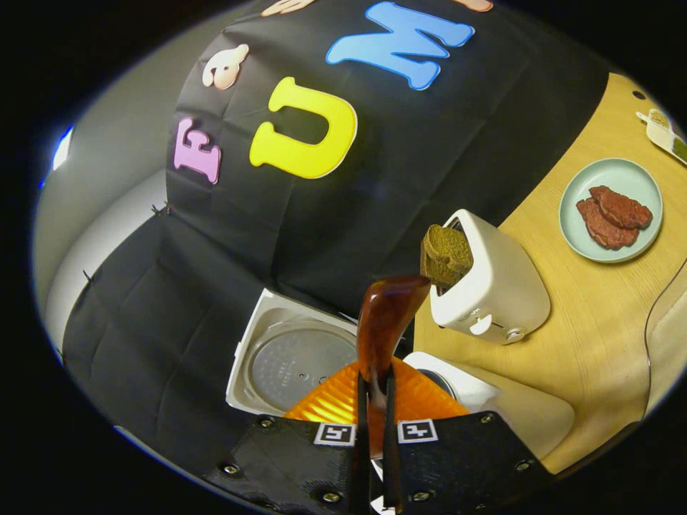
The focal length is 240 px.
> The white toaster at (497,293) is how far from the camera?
Looks like 235 millimetres.
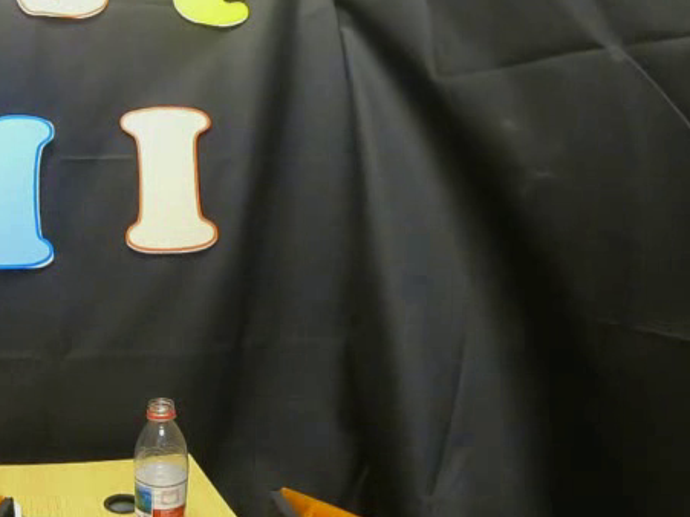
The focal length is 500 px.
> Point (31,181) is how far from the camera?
Looks like 696 millimetres.
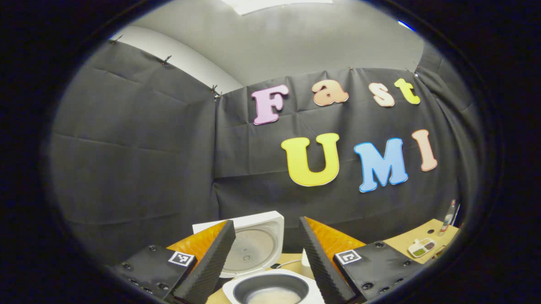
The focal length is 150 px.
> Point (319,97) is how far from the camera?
Looks like 944 millimetres.
